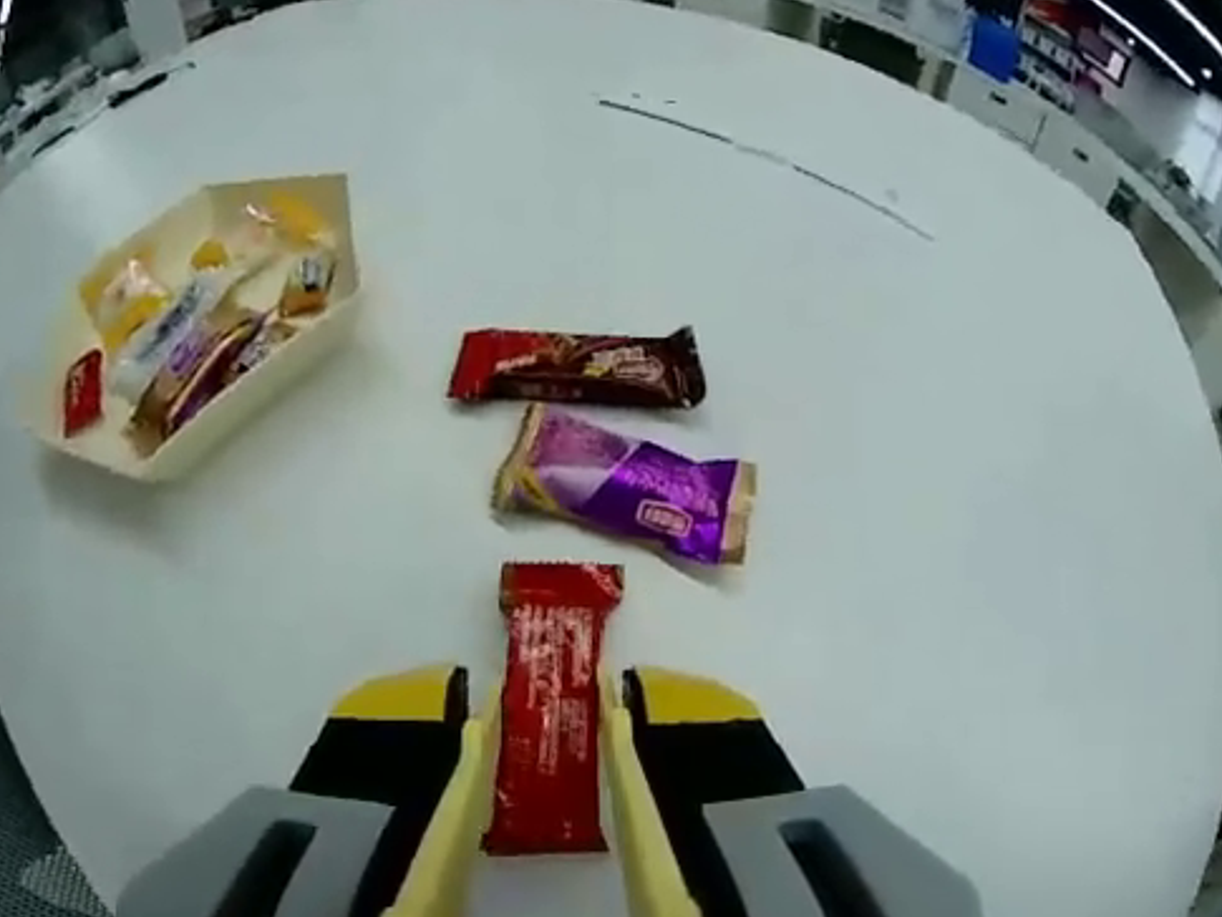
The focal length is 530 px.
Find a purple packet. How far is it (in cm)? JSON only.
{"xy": [626, 489], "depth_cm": 17.0}
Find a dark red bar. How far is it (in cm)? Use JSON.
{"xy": [578, 364], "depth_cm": 20.1}
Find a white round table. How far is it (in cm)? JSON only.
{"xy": [963, 449], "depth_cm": 19.2}
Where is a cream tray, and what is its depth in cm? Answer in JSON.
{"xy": [212, 328], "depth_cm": 20.0}
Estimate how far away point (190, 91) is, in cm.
57.0
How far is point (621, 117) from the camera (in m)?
0.371
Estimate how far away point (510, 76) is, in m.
0.435
